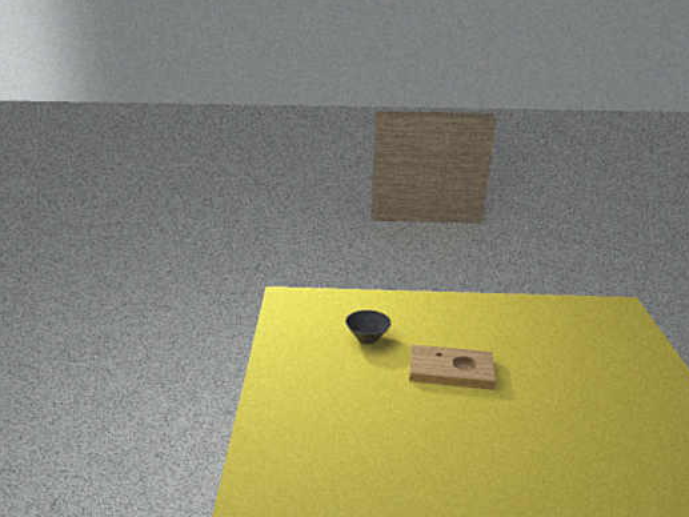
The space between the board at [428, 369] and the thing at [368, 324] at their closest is 5 centimeters.
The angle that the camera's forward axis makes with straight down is 63 deg.
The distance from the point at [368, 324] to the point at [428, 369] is 16 centimeters.
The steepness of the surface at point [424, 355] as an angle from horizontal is 0 deg.
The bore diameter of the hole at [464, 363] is 4 centimeters.
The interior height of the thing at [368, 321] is 3 centimeters.
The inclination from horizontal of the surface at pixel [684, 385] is 0 deg.
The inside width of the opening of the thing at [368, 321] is 8 centimeters.
